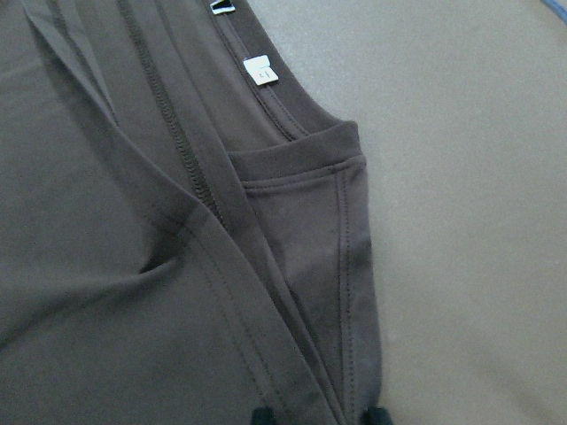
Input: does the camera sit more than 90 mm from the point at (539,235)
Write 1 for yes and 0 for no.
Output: 1
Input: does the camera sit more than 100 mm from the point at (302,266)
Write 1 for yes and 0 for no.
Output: 1
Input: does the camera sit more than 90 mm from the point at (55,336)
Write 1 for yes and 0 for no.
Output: 1
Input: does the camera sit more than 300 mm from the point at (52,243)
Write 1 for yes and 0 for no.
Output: 0
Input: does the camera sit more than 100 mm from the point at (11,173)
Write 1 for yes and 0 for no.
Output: 1
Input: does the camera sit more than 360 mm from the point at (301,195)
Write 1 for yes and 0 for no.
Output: 0
